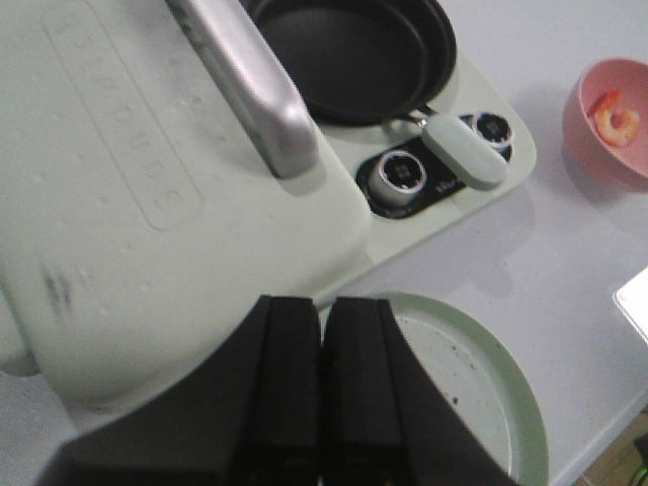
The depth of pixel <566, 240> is 16.6 in.
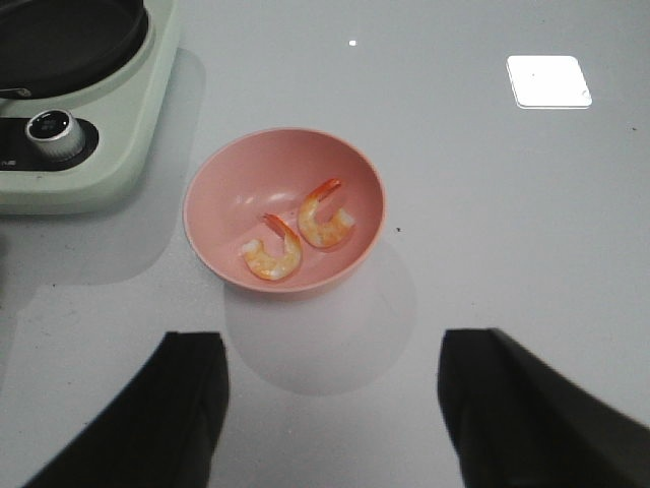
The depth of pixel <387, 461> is 11.9 in.
